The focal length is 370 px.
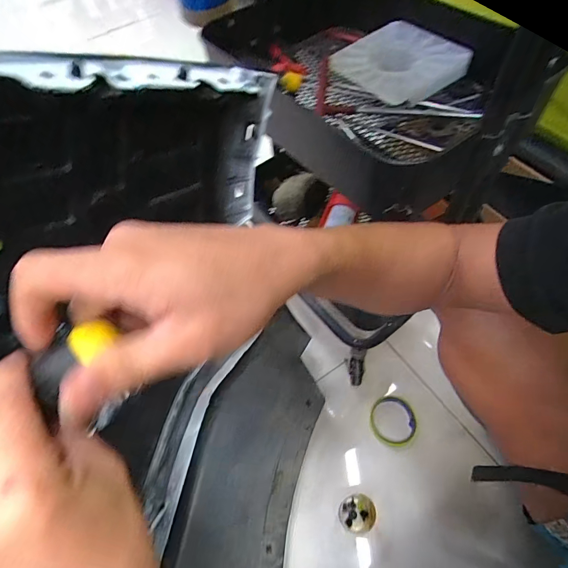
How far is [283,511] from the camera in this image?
61.3 centimetres

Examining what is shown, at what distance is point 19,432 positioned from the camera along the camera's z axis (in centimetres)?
16.1

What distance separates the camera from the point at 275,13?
55.2 centimetres

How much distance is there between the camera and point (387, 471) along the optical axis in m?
0.673

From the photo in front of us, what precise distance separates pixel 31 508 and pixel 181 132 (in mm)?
325

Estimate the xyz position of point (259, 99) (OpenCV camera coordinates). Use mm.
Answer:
(-26, -195, 395)

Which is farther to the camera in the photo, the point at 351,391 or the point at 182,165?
the point at 351,391

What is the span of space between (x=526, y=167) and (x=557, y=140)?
0.226 feet

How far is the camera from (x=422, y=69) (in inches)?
20.79

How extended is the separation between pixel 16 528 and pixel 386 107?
558 millimetres

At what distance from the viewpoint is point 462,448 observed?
675 mm

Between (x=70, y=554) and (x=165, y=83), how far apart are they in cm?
32.3

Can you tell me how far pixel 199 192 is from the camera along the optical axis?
1.434 feet

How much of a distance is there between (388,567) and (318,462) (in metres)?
0.188

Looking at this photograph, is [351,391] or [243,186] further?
[351,391]

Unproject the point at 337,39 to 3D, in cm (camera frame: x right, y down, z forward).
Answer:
(9.5, -43.0, 65.5)

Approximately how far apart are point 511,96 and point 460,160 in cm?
7.2

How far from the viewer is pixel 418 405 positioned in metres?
0.712

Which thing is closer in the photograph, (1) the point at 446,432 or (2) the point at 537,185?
(1) the point at 446,432

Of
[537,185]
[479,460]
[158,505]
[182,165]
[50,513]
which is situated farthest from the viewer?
[537,185]

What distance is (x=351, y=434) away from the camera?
0.700 meters

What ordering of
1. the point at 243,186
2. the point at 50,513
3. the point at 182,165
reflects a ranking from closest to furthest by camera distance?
the point at 50,513
the point at 182,165
the point at 243,186

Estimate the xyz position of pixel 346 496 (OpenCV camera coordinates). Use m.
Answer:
(0.110, 0.376, 0.659)
